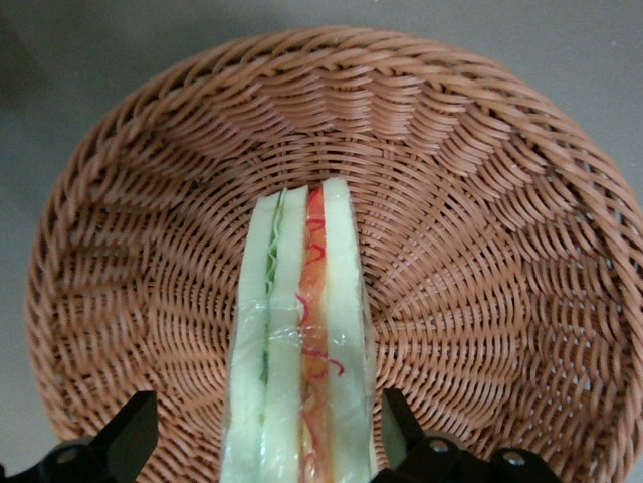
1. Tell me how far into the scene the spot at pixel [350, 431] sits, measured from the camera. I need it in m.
Roughly 0.129 meters.
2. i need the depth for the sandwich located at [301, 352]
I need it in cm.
14.2 centimeters from the camera.
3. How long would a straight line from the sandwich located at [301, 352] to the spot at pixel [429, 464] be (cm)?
Best guess: 5.9 centimeters.
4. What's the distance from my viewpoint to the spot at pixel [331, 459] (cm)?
Roughly 12.6 centimeters.
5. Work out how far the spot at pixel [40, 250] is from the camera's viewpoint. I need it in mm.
I'd estimate 178 millimeters.
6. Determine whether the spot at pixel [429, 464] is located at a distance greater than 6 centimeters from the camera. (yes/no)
Yes
